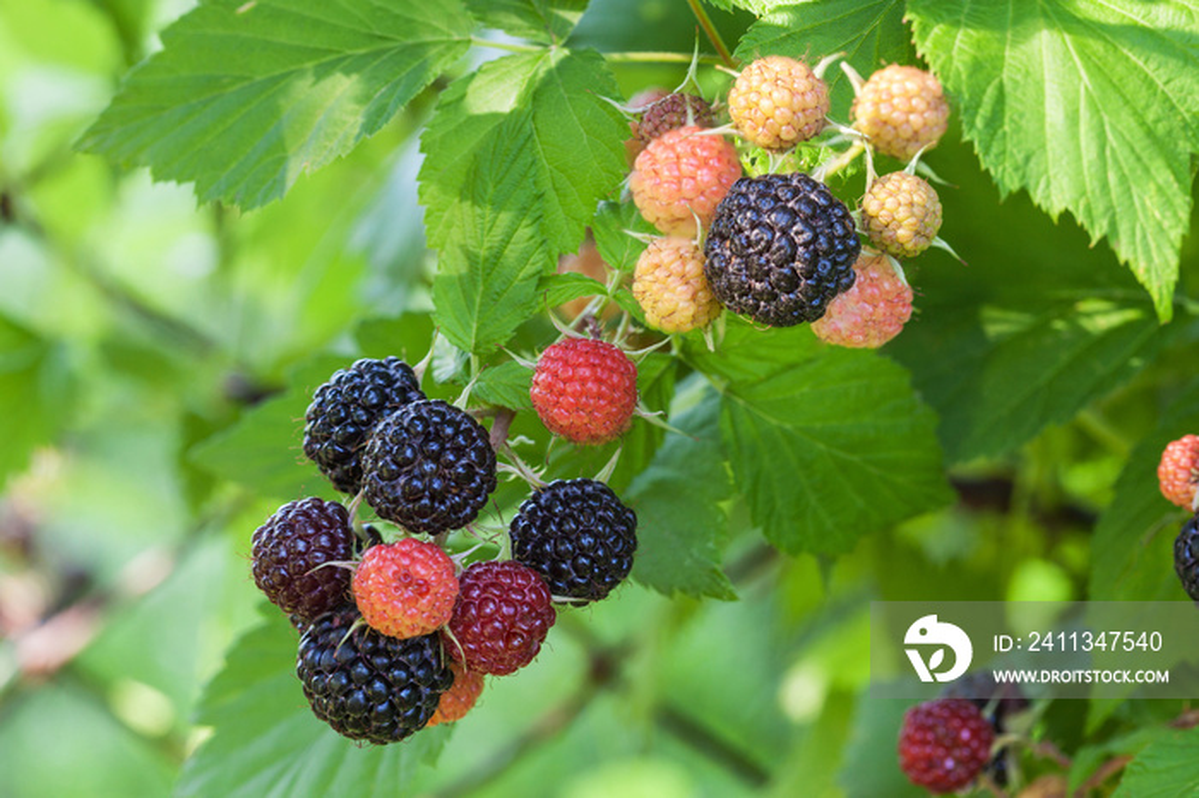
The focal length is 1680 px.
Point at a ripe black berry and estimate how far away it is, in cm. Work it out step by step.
Location: (780, 249)
Edge pixels: (720, 300), (840, 201)
Size in the image = √((840 - 720)² + (300 - 201)²) = 156 px
Physical size ≈ 1.4 cm
Depth = focal length × physical size / size in the image = 1680 × 1.4 / 156 = 15.1 cm
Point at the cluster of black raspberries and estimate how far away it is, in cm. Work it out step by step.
Location: (411, 588)
Edge pixels: (408, 735), (411, 369)
Size in the image = √((411 - 408)² + (735 - 369)²) = 366 px
Physical size ≈ 3.4 cm
Depth = focal length × physical size / size in the image = 1680 × 3.4 / 366 = 15.6 cm
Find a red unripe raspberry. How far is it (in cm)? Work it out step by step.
Location: (499, 617)
Edge pixels: (477, 670), (521, 565)
Size in the image = √((521 - 477)² + (670 - 565)²) = 114 px
Physical size ≈ 1.0 cm
Depth = focal length × physical size / size in the image = 1680 × 1.0 / 114 = 14.7 cm
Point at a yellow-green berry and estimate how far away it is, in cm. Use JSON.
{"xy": [901, 110], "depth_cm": 14.7}
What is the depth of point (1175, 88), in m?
0.16
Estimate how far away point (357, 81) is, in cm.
18.5
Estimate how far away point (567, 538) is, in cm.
15.7
